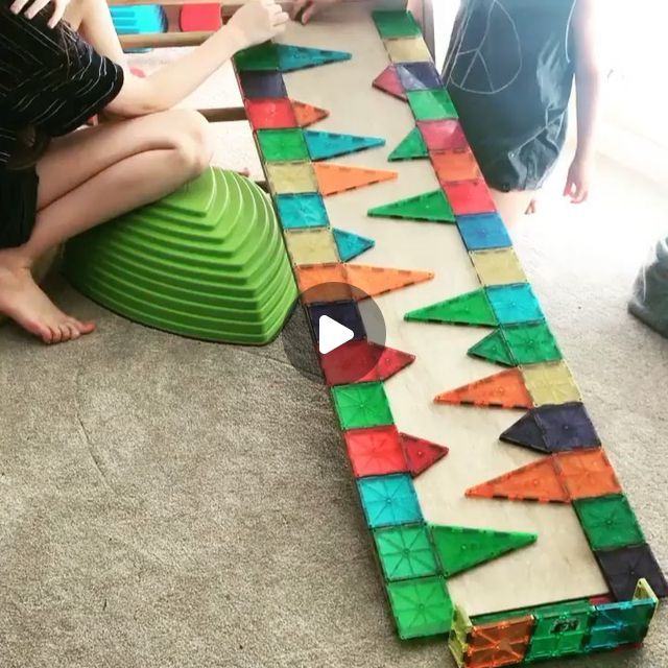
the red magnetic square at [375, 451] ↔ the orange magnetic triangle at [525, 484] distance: 0.20 m
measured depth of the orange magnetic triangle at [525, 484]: 1.86 m
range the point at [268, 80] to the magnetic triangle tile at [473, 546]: 0.82 m
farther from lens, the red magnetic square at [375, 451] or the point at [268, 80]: The point at [268, 80]
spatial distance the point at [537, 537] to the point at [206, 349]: 0.63 m
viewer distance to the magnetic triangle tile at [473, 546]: 1.81 m
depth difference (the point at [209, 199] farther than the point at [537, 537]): 0.37 m
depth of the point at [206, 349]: 2.21 m
